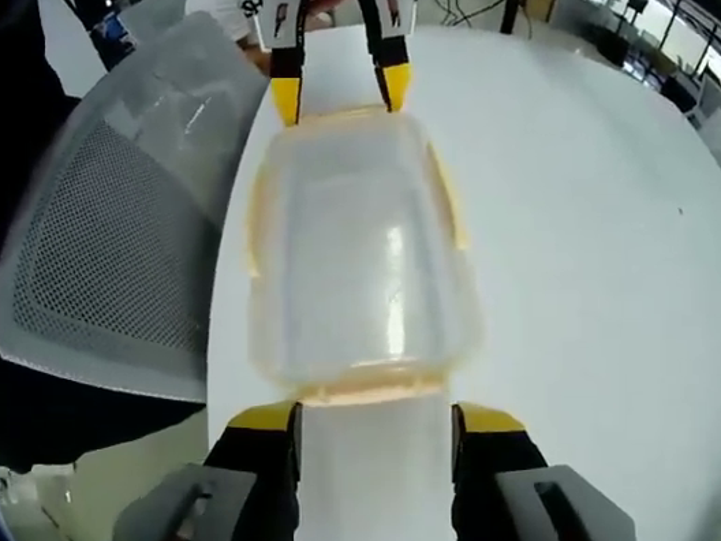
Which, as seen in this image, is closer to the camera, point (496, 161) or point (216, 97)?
point (496, 161)

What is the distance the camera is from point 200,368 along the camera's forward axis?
0.663ft

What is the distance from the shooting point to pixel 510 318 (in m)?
0.19

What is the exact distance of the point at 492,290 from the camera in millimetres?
200

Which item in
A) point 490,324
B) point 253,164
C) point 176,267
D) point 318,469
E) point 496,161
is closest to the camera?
point 318,469

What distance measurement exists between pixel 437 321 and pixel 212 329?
0.570 feet

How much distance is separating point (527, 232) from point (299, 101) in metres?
0.21

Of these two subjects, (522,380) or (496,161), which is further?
(496,161)

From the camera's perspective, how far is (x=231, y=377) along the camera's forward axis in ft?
0.63

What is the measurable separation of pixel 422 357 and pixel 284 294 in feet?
0.34

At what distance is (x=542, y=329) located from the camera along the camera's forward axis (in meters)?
0.18

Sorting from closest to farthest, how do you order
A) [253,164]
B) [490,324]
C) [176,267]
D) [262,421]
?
[262,421]
[490,324]
[176,267]
[253,164]

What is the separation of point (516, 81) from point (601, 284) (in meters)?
0.33

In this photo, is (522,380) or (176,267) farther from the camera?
(176,267)

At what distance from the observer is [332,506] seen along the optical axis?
0.15m

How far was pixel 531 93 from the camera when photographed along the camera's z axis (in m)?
0.31

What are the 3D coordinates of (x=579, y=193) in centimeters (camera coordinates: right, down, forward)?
(22.8, -8.3, 23.2)

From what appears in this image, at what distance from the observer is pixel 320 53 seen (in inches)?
15.00

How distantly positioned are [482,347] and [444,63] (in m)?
0.41

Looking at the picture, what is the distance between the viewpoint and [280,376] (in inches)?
7.28

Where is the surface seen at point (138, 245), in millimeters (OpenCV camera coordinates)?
(-187, -23, 191)

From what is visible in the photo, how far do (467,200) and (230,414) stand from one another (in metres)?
0.26

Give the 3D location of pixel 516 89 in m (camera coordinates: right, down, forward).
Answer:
(0.222, -0.264, 0.312)
